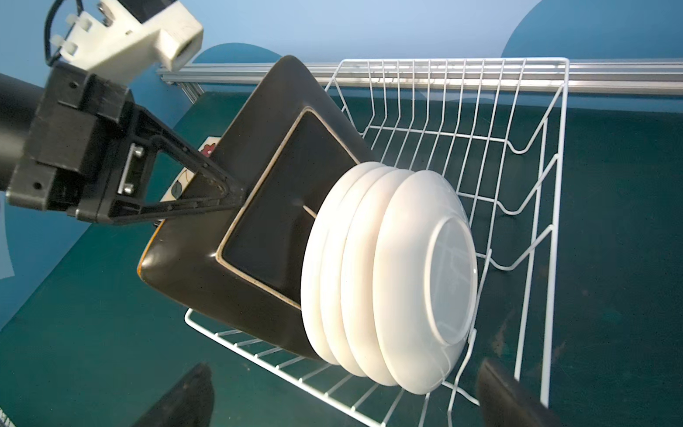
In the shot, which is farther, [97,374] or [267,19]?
[267,19]

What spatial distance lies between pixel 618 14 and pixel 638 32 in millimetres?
38

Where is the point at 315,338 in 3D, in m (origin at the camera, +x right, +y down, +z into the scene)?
(-0.023, 0.100, 0.255)

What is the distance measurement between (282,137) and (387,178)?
98 mm

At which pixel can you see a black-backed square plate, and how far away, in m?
(263, 222), 0.233 m

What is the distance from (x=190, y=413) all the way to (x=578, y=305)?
40.1 cm

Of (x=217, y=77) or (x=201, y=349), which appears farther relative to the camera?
(x=217, y=77)

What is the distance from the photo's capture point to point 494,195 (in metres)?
0.430

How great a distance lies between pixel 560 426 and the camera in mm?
63

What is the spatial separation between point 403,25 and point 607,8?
27.2 centimetres

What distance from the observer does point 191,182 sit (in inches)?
7.99

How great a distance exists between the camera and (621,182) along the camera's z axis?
1.296 feet

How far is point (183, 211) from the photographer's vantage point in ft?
0.619

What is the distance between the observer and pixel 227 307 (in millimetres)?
222

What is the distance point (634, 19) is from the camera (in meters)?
0.376

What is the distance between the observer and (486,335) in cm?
34.2

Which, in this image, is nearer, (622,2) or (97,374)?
(622,2)

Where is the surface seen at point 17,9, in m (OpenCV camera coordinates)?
(-0.598, -0.350, 0.522)
